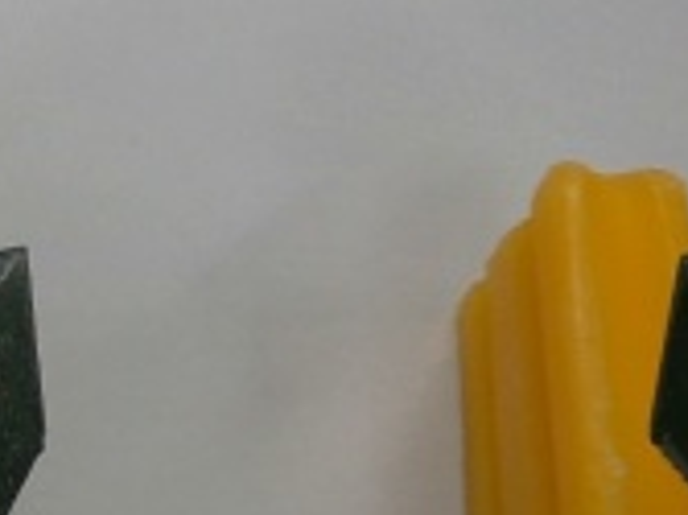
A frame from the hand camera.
[INFO] depth reading for the surface at 644,146: 27cm
[INFO] camera depth of the surface at 212,183: 25cm
[INFO] the surface at 504,426 depth estimate: 19cm
[INFO] the surface at 298,220 depth estimate: 24cm
[INFO] the surface at 257,418 camera depth: 22cm
